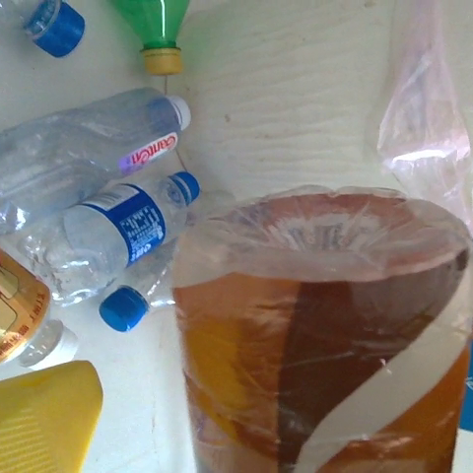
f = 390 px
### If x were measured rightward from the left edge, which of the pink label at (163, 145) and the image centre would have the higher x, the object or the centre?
the centre

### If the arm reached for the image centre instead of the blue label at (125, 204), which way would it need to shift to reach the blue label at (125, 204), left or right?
left

